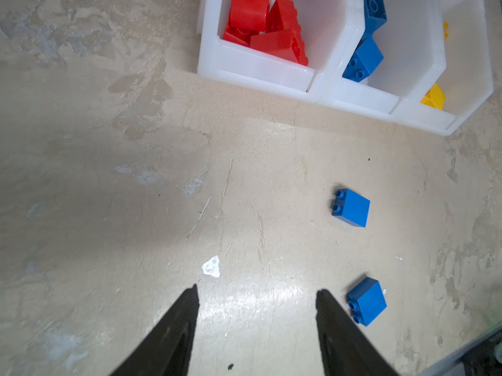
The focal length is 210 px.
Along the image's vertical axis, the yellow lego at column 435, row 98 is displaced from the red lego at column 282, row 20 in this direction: down.
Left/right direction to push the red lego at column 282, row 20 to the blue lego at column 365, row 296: right.
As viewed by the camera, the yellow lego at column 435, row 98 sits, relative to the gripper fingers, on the right.
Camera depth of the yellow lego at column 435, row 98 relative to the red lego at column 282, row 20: farther.
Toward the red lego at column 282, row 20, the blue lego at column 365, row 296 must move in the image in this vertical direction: up.
